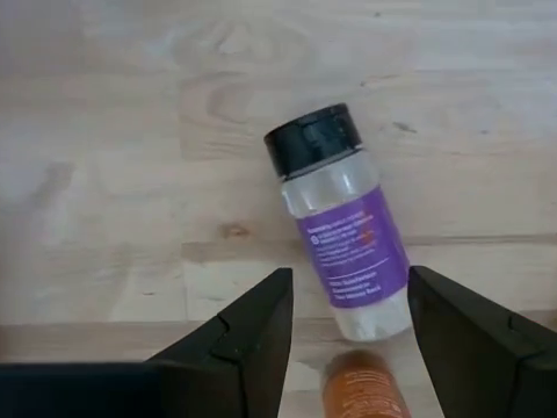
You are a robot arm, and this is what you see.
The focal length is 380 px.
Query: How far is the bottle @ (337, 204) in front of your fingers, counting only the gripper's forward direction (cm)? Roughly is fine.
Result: 7 cm
